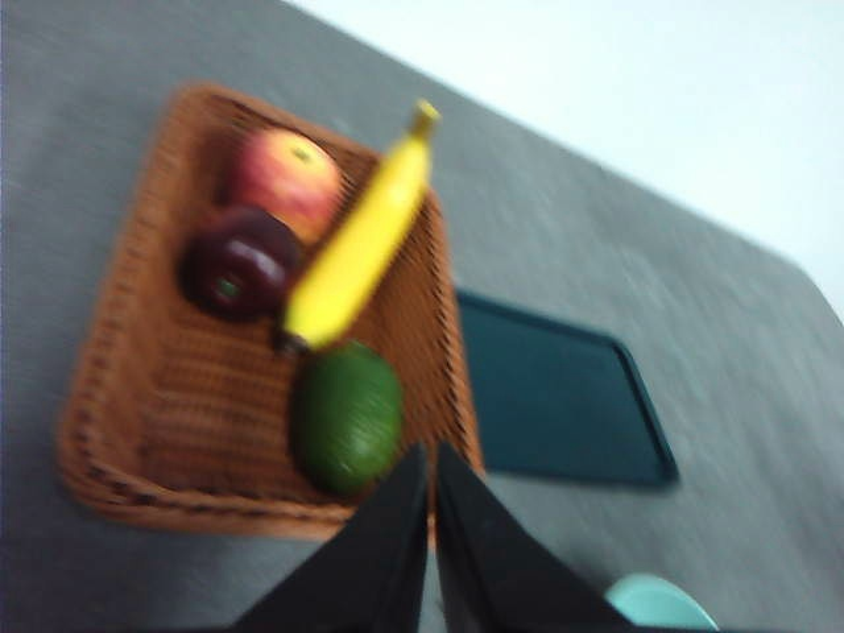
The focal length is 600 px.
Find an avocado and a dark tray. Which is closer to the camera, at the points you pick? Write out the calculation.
Avocado: at (346, 417), depth ≈ 29.9 cm
Dark tray: at (561, 410), depth ≈ 48.8 cm
Comparison: 29.9 < 48.8
Closer: avocado
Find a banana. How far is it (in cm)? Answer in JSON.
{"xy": [359, 236], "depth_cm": 38.7}
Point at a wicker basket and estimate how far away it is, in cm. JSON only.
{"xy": [147, 397], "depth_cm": 29.5}
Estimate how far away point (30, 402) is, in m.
0.279
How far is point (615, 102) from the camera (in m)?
0.801
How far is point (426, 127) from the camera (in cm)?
40.1
